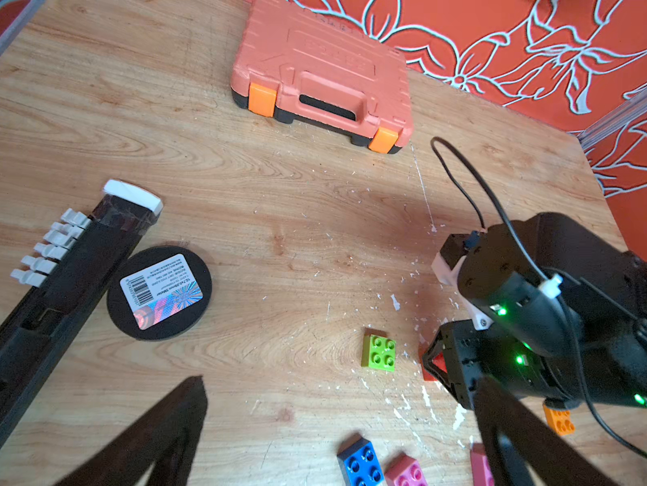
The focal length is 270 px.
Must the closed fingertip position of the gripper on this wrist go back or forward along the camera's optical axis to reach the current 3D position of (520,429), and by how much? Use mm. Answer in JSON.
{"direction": "back", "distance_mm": 27}

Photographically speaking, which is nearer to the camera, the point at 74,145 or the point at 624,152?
the point at 74,145

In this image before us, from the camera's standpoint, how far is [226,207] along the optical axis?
330mm

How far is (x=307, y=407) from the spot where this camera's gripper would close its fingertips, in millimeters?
209

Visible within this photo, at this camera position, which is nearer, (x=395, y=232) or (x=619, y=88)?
(x=395, y=232)

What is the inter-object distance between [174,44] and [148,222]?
275 mm

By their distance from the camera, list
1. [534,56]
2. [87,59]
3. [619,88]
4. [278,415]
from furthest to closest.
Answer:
[619,88], [534,56], [87,59], [278,415]

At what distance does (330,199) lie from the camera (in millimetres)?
380

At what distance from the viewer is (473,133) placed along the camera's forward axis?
1.815 ft

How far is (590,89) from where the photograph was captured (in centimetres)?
61.3

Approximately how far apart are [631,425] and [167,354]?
0.639 meters

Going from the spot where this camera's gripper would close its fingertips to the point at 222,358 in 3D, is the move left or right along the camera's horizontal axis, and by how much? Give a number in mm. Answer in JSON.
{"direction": "left", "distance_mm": 102}

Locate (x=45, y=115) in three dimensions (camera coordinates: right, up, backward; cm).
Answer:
(-30.2, 13.0, -30.8)

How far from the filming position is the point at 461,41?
542 millimetres

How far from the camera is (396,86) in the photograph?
0.429 metres

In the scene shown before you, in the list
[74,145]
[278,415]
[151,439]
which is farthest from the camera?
[74,145]

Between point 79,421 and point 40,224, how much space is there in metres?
0.170

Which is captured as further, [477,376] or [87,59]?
[87,59]

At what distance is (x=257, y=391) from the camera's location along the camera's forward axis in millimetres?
269

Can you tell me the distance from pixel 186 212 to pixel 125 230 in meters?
0.059

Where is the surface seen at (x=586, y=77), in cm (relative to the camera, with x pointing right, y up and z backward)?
(61.2, 36.1, -58.9)

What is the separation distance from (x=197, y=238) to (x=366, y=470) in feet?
0.897

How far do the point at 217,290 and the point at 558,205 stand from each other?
26.53 inches

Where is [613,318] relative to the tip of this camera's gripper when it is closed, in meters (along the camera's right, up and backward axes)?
(0.170, 0.005, -0.060)

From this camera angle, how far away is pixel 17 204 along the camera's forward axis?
0.270m

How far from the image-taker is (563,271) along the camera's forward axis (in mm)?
151

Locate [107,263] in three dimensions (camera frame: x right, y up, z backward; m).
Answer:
(-0.197, -0.017, -0.260)
